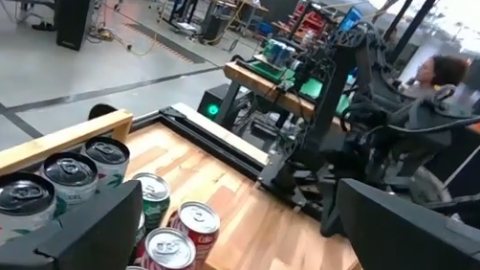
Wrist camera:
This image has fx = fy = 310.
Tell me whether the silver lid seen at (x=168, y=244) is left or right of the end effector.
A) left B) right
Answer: A
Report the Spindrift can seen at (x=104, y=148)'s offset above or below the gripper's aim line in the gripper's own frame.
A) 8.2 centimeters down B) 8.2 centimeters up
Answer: A
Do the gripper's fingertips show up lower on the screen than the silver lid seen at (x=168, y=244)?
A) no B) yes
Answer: A
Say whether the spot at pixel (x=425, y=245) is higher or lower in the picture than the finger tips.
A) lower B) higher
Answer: A
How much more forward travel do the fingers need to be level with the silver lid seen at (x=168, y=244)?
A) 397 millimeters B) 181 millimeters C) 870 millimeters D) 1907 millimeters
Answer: B
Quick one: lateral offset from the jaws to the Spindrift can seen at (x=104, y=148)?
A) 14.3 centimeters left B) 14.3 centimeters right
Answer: A
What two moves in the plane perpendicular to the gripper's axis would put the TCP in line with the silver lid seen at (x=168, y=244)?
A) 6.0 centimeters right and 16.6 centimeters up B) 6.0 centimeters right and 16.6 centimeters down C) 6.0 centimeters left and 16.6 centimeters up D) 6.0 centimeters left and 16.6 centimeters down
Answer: D
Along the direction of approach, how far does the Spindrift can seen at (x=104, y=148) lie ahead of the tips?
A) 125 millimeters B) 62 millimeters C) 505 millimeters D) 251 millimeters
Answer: D
